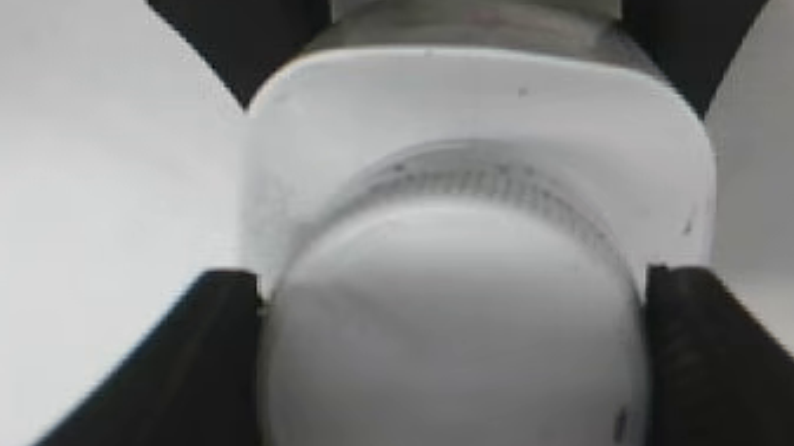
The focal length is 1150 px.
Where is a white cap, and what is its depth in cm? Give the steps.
Pixel: (453, 397)
Opposite edges: (262, 366), (644, 366)
Span in pixels = 644 - 262 = 382 px
True span: about 3.6 cm
Distance = focal length * true span / span in pixels = 1150 * 3.6 / 382 = 10.8 cm
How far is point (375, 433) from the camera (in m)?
0.11
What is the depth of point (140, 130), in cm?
23.9
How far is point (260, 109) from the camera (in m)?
0.14
